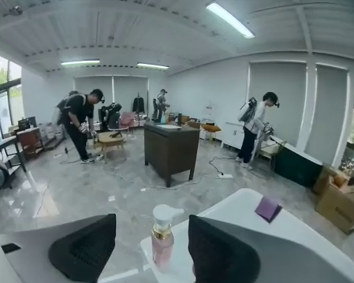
Is the dark wooden cabinet near (171, 150) less than 0.8 m out from the lens?
No
For this image, is the camera closer to the surface at (62, 176) or not, when compared with the surface at (173, 80)?
Yes
Work out whether the surface at (191, 96) or the surface at (188, 259) is the more distant one.
surface at (191, 96)
how far is it the surface at (62, 176) to the dark wooden cabinet near (171, 150)
In m, please. Digits only.
1.92
How far away from the viewer does the surface at (153, 143) sit (m)? Digits only.
1.77
